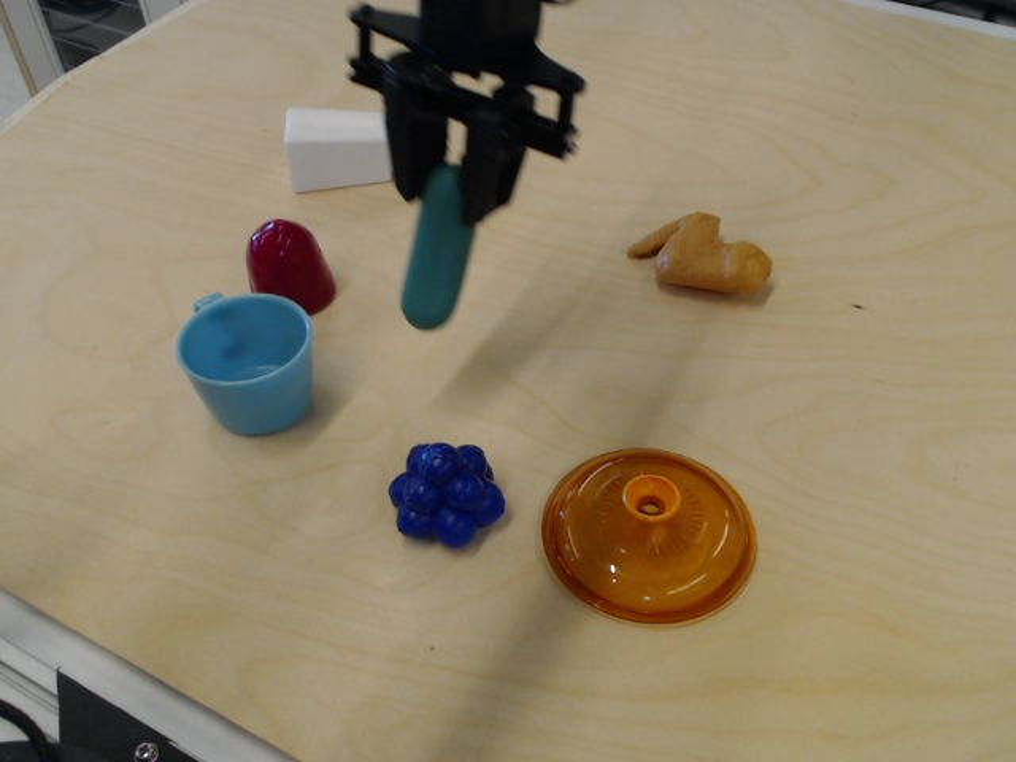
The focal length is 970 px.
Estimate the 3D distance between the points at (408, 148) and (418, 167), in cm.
1.3
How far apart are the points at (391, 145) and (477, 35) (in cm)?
6.3
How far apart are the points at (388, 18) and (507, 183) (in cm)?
7.8
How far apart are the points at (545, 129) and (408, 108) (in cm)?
5.7
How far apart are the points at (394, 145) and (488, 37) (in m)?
0.062
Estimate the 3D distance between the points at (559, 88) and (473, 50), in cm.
3.4
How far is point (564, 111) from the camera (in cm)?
35.1
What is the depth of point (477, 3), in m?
0.337
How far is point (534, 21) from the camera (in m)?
0.373
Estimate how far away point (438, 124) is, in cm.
39.8
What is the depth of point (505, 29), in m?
0.357
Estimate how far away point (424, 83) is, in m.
0.376
